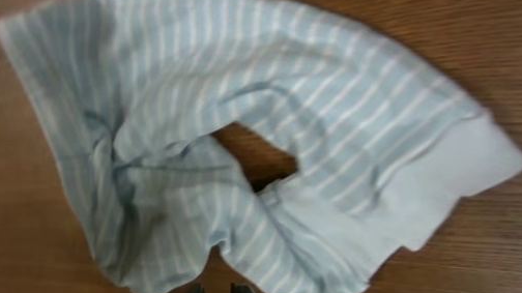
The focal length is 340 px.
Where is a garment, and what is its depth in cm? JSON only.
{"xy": [149, 67], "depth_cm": 20.7}
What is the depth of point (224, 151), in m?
0.194
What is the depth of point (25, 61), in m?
0.182
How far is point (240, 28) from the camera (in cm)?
18.0
